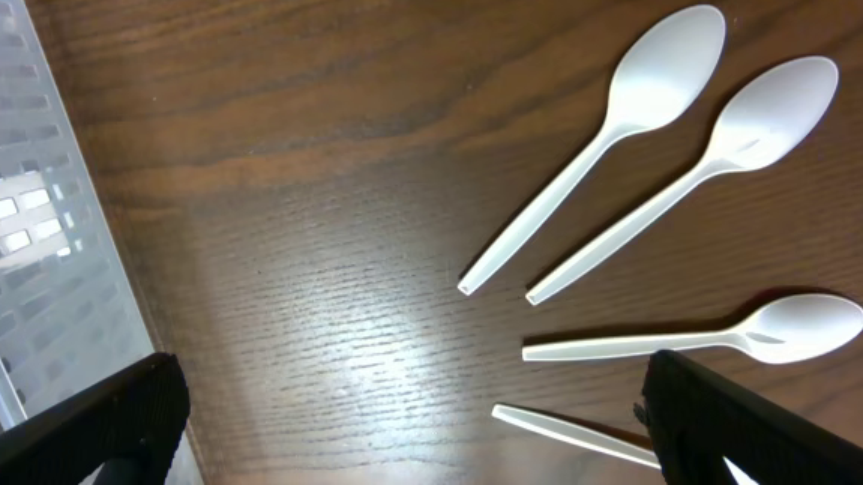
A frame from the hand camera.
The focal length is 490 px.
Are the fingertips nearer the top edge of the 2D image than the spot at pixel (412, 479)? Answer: Yes.
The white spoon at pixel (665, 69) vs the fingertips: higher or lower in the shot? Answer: The white spoon at pixel (665, 69) is higher in the shot.
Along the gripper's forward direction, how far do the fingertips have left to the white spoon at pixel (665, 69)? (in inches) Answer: Something like 5.7 inches.
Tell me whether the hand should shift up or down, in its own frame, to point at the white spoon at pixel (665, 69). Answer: Shift up.
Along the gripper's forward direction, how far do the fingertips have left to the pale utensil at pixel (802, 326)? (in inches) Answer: Something like 4.8 inches.
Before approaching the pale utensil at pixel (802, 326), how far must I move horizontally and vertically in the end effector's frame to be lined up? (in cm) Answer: Go 19.5 centimetres right and 7.8 centimetres down.
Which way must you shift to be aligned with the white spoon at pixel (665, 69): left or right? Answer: Confirmed: right.
